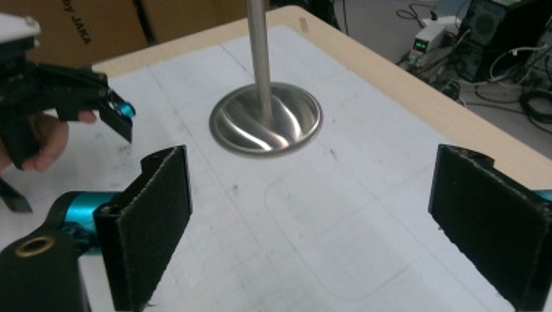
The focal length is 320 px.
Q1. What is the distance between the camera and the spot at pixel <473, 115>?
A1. The depth is 0.416m.

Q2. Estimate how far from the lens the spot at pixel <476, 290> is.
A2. The camera is 0.249m from the spot at pixel <476, 290>.

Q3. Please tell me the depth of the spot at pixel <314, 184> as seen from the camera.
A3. 0.336m.

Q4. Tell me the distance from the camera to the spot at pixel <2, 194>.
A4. Around 0.215m.

